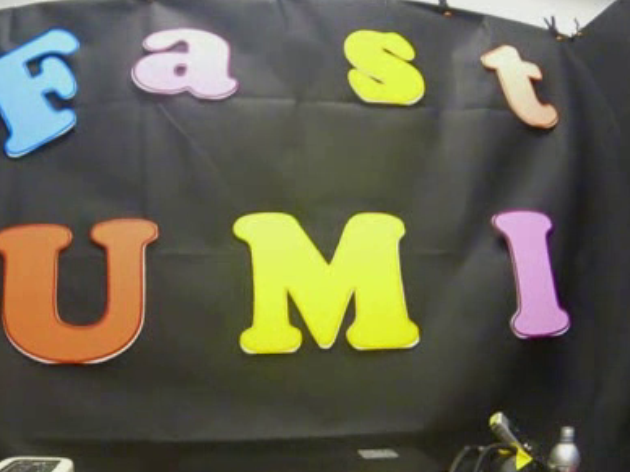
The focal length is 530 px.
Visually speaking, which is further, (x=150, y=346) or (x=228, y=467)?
(x=150, y=346)

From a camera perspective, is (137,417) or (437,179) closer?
(137,417)

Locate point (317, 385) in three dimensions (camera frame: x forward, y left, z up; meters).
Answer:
(0.859, -0.012, -0.284)

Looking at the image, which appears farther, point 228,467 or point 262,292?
point 262,292

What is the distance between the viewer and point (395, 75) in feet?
3.774

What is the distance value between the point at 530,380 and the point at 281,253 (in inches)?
22.01

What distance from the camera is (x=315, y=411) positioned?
839mm

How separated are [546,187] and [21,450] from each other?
1210mm

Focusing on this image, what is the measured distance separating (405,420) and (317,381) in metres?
0.180

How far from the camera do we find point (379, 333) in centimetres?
92.0

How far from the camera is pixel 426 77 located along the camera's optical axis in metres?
1.172

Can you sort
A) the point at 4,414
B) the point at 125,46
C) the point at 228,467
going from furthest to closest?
the point at 125,46, the point at 4,414, the point at 228,467

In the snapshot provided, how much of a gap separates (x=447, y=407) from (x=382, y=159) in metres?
0.549

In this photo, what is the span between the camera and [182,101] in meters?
1.009

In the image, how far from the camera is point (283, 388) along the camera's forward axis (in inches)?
33.26

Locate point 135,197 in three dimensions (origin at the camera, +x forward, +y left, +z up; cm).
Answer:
(92.6, 32.6, 8.9)

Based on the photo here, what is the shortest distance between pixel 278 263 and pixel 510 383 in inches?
20.25

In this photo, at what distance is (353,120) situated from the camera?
3.547 ft

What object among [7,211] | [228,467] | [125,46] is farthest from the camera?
[125,46]

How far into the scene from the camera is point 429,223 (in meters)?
1.021

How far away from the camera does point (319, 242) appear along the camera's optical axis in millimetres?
975

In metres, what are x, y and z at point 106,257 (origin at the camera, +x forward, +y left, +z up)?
(0.867, 0.366, -0.037)

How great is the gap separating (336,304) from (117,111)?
601 millimetres
